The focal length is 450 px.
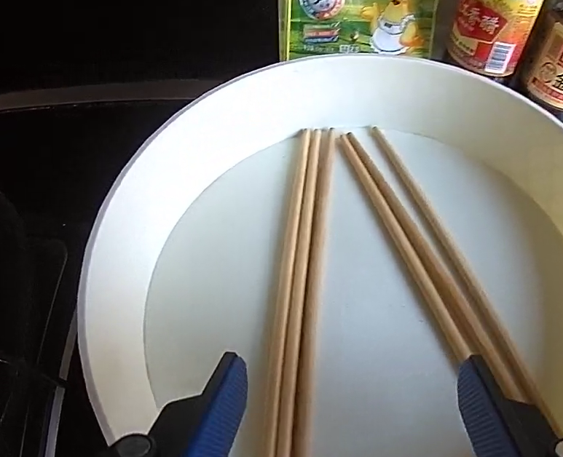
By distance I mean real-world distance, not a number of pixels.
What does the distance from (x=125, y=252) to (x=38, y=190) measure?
0.156 metres

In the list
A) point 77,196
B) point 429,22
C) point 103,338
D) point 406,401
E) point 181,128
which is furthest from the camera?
point 429,22

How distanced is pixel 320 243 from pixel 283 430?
104mm

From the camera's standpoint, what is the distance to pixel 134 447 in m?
0.077

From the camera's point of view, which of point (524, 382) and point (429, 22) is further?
point (429, 22)

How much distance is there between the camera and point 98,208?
302 millimetres

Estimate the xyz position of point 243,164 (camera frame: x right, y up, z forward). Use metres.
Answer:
(-0.025, 0.041, 0.285)

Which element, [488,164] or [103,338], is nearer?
[103,338]

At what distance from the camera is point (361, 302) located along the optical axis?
0.759 ft

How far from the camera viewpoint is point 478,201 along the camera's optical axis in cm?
26.4

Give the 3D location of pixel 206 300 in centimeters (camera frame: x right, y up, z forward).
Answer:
(-4.1, -3.8, 23.6)

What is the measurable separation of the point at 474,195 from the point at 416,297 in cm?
8.6

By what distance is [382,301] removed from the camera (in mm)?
231

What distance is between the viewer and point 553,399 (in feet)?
0.633

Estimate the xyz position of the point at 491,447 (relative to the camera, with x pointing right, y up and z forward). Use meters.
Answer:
(0.044, -0.048, 0.081)

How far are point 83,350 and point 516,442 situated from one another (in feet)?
0.518

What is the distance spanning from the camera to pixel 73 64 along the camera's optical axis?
13.79 inches

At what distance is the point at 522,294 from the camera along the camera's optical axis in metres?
0.228

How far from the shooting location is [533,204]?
0.261 m

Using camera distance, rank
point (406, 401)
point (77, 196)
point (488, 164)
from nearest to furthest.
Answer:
point (406, 401) → point (488, 164) → point (77, 196)

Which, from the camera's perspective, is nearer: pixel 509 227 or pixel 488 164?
pixel 509 227

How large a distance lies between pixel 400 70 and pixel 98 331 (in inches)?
8.86
